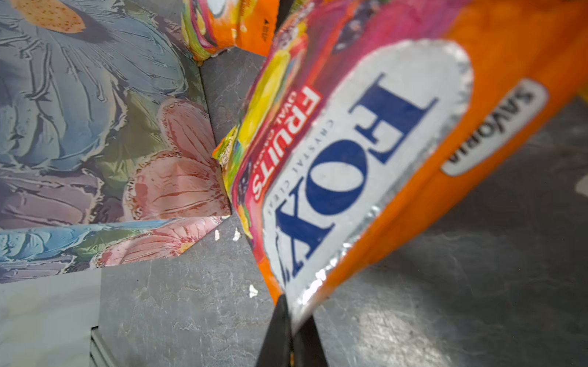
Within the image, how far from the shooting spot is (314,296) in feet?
0.254

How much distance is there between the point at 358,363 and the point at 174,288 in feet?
0.725

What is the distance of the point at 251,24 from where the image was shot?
141 millimetres

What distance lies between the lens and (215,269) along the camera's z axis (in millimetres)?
221

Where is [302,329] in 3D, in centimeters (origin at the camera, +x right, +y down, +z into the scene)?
(0.3, 4.2, 8.0)

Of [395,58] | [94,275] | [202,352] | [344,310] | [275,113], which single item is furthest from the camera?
[94,275]

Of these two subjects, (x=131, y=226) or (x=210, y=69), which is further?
(x=210, y=69)

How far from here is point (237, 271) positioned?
198 millimetres

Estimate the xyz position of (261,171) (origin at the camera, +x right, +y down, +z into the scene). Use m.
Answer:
(-0.014, -0.006, 0.110)

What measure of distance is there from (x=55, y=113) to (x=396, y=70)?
0.178 metres

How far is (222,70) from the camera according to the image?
0.732 ft

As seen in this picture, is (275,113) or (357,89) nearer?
(357,89)

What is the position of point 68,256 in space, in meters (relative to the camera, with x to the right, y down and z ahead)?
(-0.171, 0.051, 0.187)

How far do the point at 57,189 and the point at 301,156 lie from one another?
5.36 inches

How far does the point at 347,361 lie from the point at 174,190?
14.5 cm

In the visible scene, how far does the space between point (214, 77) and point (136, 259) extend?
182 mm

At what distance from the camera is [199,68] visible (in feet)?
0.839

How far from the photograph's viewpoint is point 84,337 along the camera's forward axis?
0.528 meters

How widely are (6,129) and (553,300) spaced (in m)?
0.238

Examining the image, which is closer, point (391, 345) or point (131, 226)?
point (391, 345)

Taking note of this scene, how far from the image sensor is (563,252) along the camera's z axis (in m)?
0.081

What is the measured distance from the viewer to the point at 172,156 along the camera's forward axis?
181 millimetres

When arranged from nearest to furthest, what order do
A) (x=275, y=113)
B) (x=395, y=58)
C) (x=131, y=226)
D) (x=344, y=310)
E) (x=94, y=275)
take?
(x=395, y=58)
(x=275, y=113)
(x=344, y=310)
(x=131, y=226)
(x=94, y=275)
